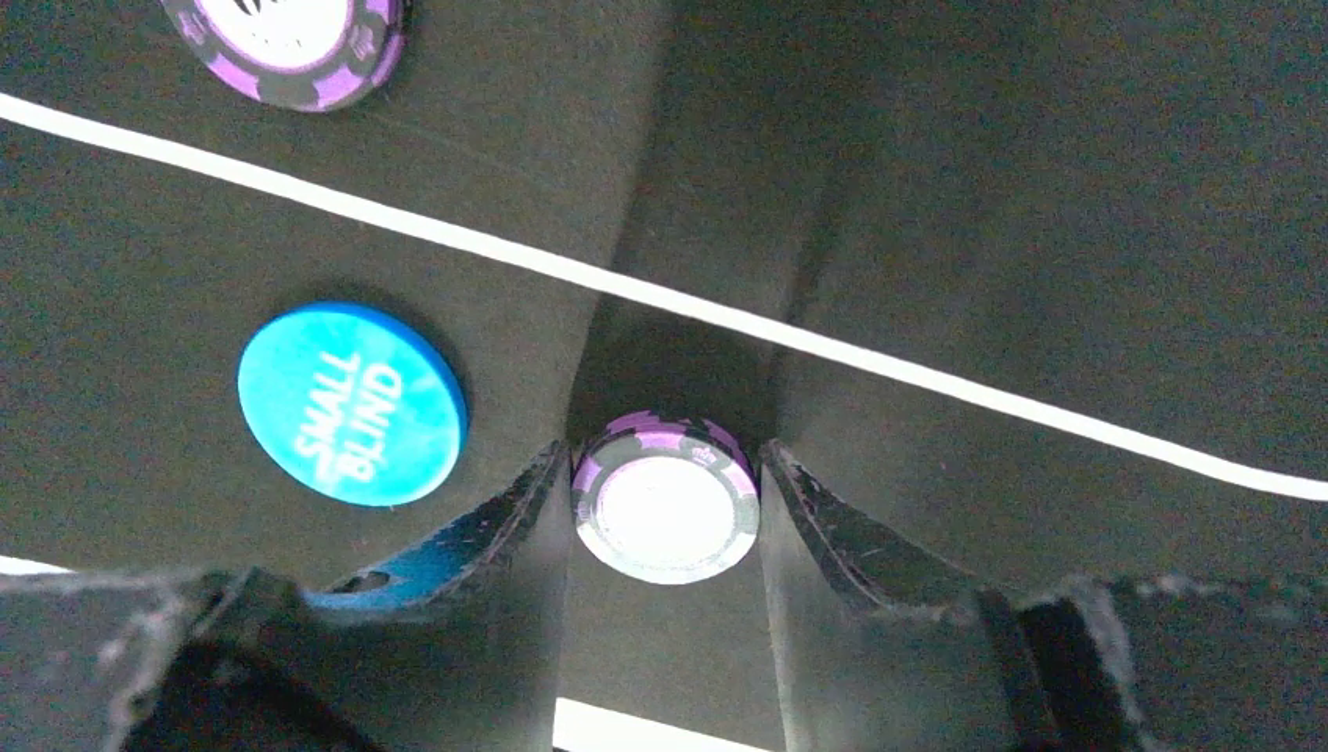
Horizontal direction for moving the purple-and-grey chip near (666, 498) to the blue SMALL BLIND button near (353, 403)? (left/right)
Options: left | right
left
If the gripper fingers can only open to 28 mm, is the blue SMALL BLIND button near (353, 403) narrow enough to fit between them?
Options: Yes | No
No
